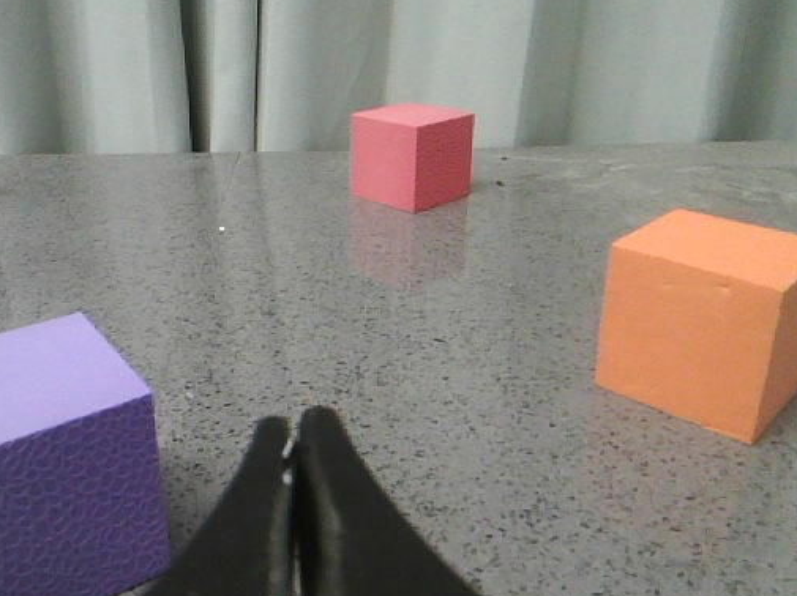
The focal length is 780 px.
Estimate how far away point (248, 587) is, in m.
0.071
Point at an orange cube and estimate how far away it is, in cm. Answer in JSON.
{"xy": [695, 319], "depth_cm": 28.1}
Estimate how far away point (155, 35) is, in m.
0.664
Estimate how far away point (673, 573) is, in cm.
22.6
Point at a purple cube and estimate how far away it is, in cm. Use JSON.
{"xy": [26, 472], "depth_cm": 19.5}
